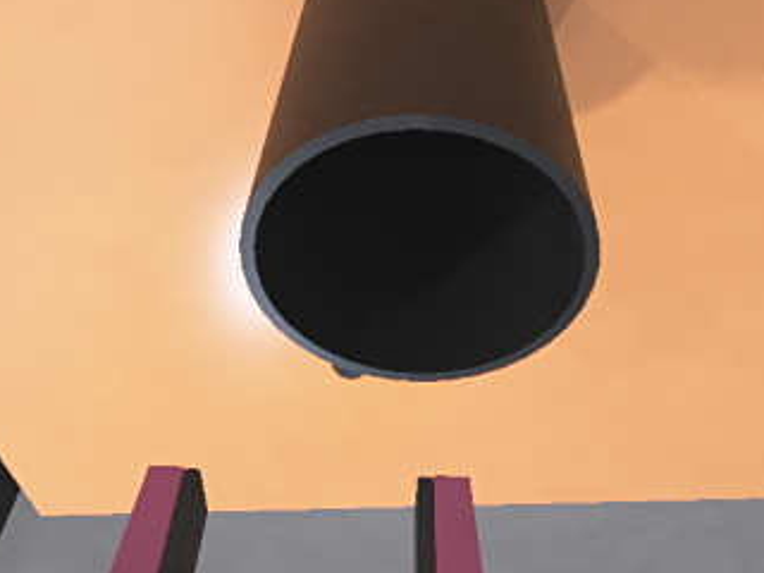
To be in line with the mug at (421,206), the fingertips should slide 18 mm right.
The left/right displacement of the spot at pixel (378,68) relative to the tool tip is 8 mm right.
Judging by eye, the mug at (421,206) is 236 mm from the camera.
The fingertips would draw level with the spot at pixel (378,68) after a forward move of 71 mm.
